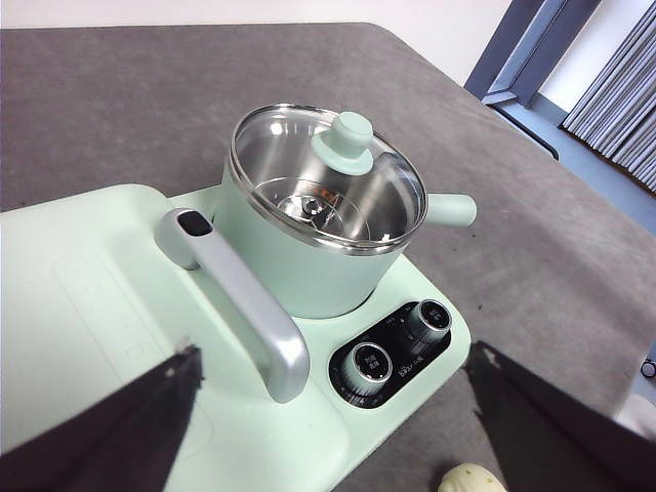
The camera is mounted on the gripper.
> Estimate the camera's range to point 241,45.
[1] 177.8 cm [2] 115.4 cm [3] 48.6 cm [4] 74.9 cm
4
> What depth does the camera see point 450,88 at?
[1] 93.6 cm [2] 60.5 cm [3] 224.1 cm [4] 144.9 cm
1
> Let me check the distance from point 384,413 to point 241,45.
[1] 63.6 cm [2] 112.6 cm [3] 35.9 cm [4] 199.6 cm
1
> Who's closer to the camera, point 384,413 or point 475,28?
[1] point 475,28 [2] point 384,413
2
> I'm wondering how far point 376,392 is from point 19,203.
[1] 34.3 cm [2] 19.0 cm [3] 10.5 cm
1
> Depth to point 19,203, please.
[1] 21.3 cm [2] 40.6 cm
2
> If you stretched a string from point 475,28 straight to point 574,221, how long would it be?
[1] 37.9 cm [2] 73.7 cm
2
